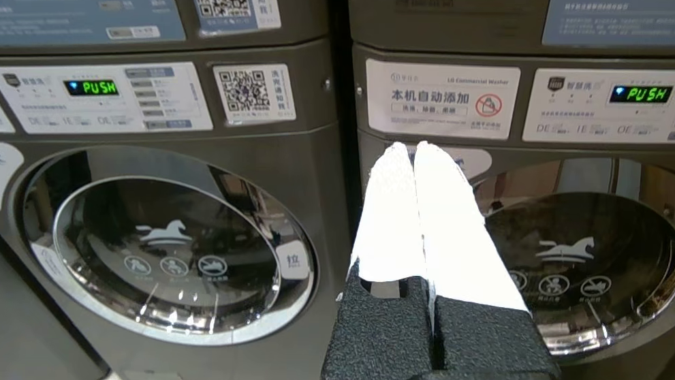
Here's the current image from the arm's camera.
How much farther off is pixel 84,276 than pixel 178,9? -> 15.3 inches.
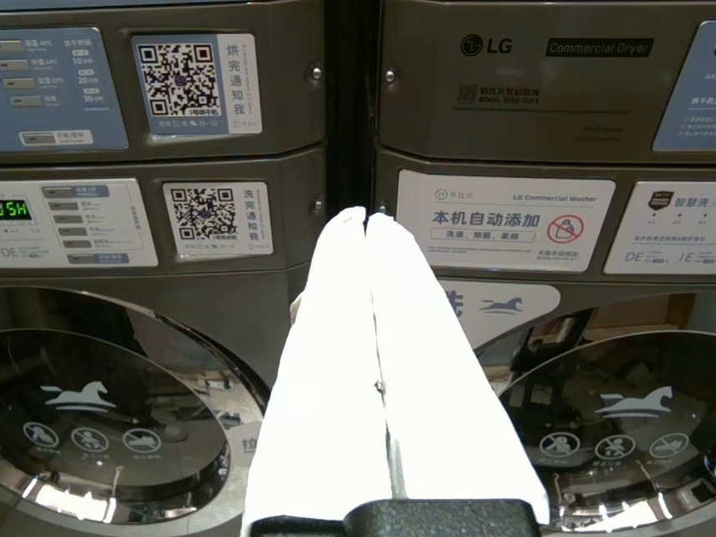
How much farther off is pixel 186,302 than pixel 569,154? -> 4.5 inches.
